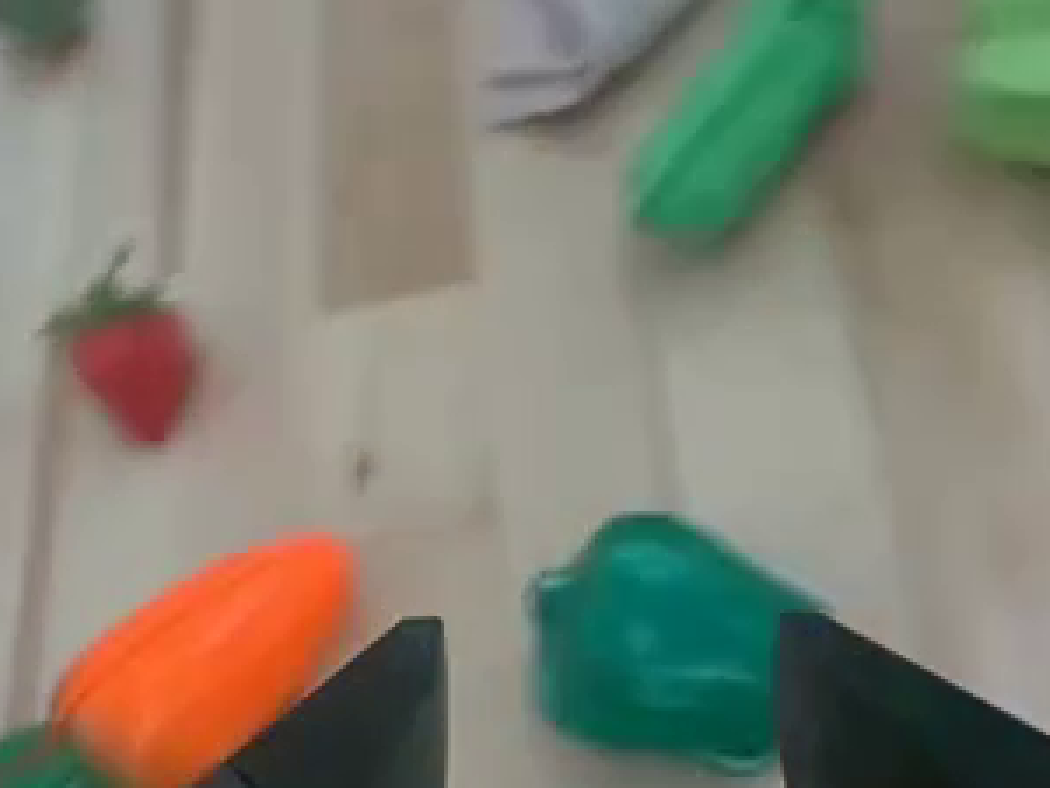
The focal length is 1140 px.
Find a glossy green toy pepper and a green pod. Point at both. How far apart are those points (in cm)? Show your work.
Glossy green toy pepper: at (659, 611), depth ≈ 20.6 cm
Green pod: at (785, 71), depth ≈ 27.3 cm
Difference across the image ≈ 12.7 cm
Depth difference = 27.3 - 20.6 = 6.7 cm
Total distance = √(difference across the image² + depth difference²) = √(12.7² + 6.7²) = 14.4 cm
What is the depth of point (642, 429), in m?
0.273
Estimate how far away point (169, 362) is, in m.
0.301
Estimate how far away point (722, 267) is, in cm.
28.5
